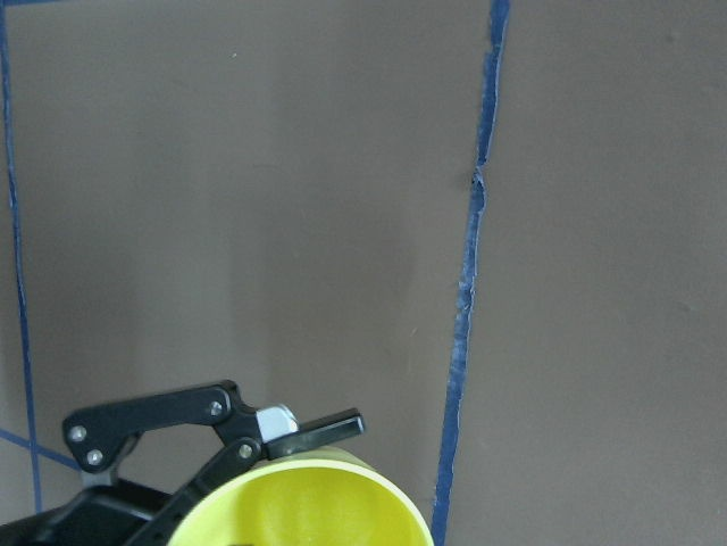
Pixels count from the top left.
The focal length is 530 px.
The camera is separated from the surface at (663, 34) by 24 centimeters.
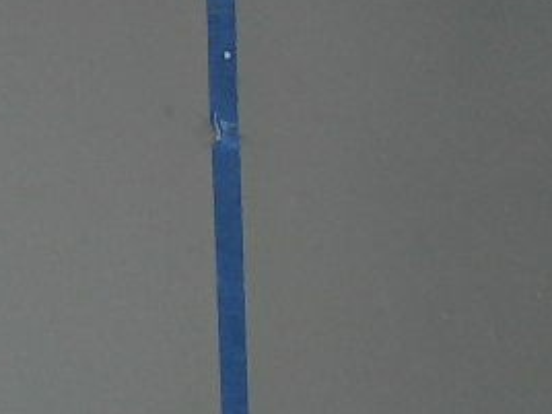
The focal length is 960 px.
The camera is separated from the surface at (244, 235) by 34 centimeters.
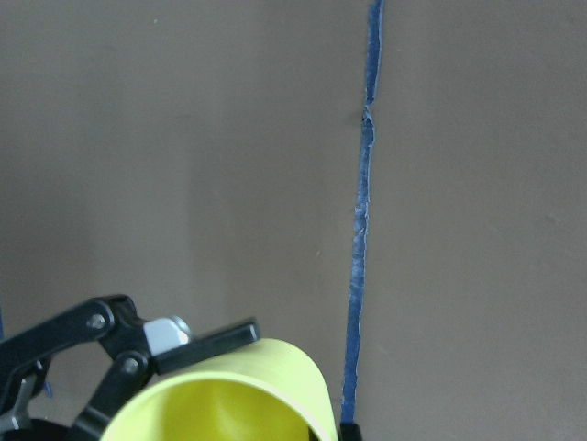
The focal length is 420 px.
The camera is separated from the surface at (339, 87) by 27 centimeters.
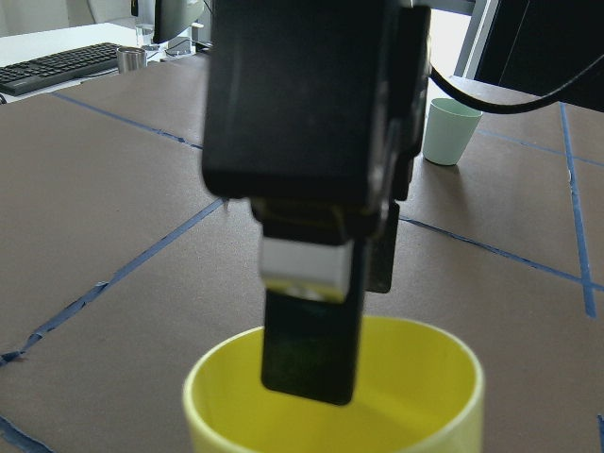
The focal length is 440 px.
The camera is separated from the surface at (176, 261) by 41 centimeters.
